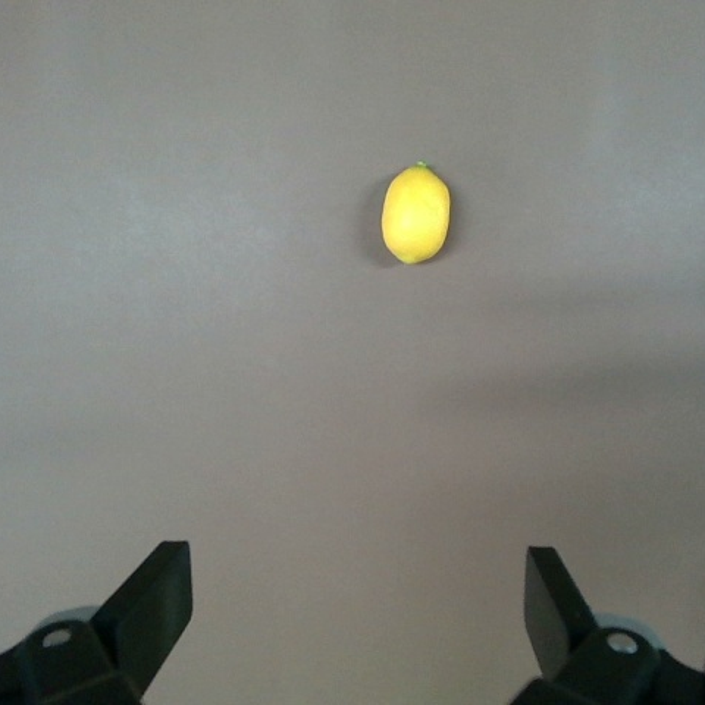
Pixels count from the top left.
[request] the depth at the lemon near [414, 219]? (in mm)
[reply] 503 millimetres.
[request] How far left or right of the fingertips is the lemon near [414, 219]? (in mm)
[reply] Right by 27 millimetres.
